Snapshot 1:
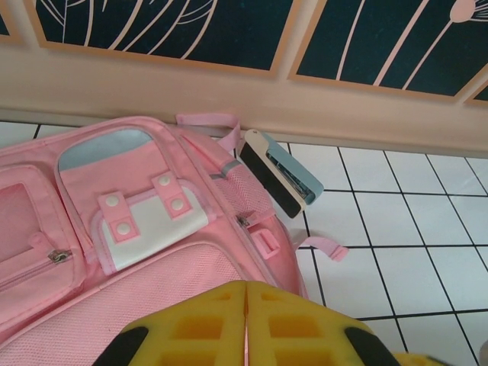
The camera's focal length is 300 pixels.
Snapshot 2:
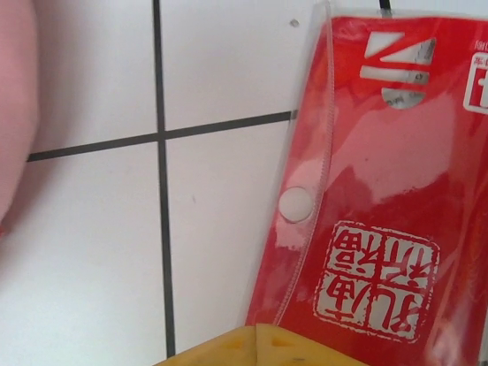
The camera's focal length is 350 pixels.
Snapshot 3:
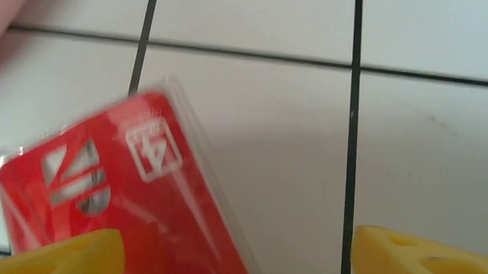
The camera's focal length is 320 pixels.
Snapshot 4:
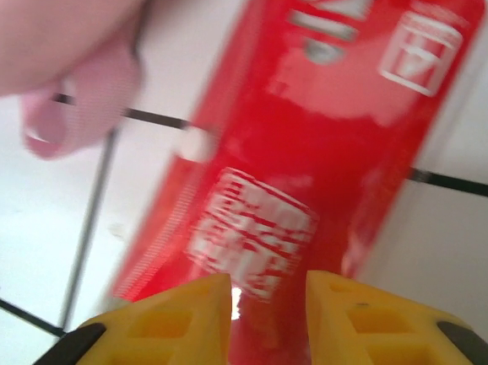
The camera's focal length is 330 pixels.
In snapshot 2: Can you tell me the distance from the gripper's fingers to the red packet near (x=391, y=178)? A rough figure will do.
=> 79 millimetres
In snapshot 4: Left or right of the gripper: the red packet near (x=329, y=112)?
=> right
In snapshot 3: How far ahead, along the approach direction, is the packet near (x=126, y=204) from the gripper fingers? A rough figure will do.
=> 32 millimetres
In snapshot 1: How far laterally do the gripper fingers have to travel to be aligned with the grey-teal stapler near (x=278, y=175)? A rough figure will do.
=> 50 millimetres to the right
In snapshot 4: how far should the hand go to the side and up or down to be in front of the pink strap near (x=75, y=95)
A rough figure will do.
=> 75 millimetres to the left, then 39 millimetres up
